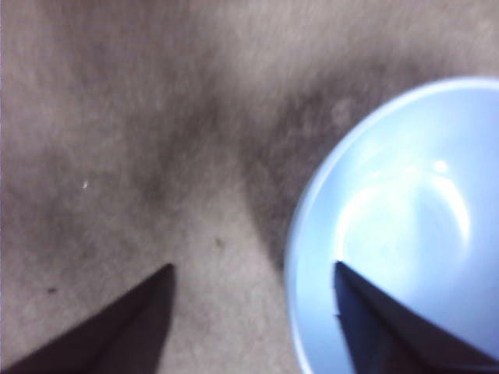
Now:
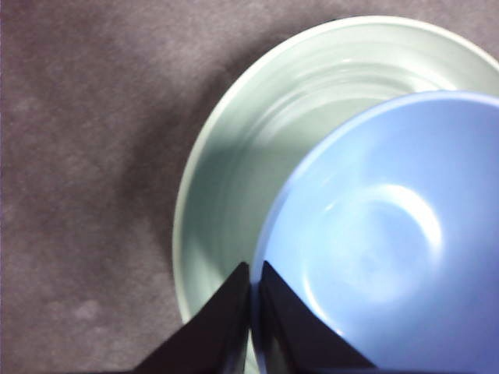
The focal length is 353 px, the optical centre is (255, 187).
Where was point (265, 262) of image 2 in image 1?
on the gripper
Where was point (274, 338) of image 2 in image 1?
on the gripper
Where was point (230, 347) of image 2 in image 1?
on the gripper
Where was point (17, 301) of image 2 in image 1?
out of view
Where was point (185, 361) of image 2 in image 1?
on the gripper
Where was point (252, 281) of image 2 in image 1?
on the gripper
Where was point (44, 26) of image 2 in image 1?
out of view
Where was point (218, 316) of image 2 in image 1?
on the gripper
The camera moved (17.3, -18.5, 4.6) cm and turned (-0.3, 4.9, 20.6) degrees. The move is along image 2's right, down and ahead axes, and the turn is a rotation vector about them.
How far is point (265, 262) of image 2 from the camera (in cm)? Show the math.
In image 1: it moves with the camera, so can't triangulate
Estimated depth ≈ 11.6 cm
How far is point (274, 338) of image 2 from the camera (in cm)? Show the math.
In image 1: it moves with the camera, so can't triangulate
Estimated depth ≈ 8.5 cm
